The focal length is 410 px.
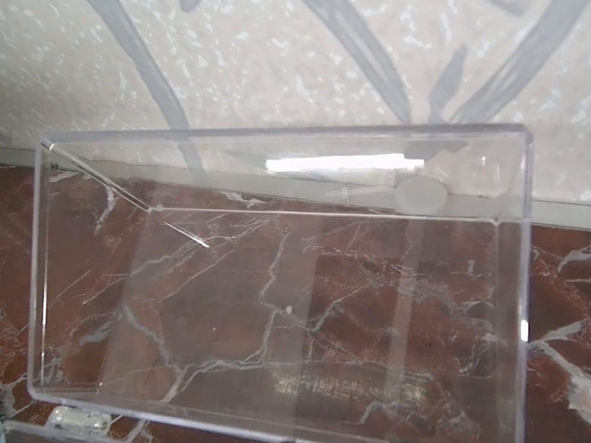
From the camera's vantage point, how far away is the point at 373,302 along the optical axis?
0.257m

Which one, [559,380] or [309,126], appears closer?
[559,380]

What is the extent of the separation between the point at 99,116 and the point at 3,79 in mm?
97

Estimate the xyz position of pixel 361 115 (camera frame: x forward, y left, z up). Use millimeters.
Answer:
(299, -50, 73)

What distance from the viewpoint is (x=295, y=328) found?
0.262m

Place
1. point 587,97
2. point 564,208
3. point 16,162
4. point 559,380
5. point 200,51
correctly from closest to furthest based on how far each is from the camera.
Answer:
point 559,380
point 587,97
point 564,208
point 200,51
point 16,162

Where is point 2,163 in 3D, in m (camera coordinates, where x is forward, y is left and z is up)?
(0.467, 0.301, 0.056)

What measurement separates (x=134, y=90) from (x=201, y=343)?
216 millimetres

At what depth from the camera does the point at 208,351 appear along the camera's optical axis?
27.0 cm

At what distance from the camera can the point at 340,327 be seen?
9.96 inches

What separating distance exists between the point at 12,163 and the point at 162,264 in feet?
0.821

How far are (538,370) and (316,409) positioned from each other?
0.123 metres

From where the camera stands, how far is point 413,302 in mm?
249

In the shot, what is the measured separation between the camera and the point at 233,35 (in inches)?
11.44

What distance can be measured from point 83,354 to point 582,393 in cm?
30.6

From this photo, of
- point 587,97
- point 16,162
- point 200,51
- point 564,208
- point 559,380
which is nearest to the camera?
point 559,380

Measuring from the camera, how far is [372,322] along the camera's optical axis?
0.249m

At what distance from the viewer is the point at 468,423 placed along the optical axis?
0.201 m

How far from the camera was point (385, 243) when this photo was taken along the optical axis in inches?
10.98

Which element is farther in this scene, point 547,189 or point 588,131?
point 547,189

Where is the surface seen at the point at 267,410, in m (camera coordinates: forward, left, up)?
(0.237, 0.014, -0.101)

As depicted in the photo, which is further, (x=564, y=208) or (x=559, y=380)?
(x=564, y=208)

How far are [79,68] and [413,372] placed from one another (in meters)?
0.353
